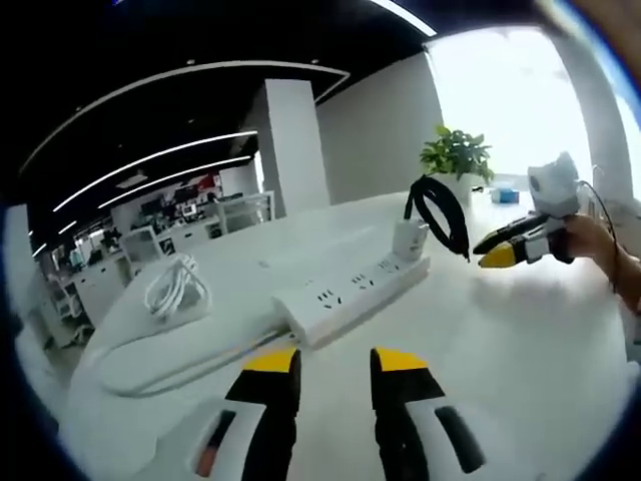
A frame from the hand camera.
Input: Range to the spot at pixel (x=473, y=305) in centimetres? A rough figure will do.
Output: 20 centimetres
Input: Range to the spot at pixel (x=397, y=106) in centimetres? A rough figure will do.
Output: 225 centimetres
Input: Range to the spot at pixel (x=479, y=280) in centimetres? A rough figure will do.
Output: 24 centimetres
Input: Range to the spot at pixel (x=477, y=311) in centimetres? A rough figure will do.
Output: 19 centimetres
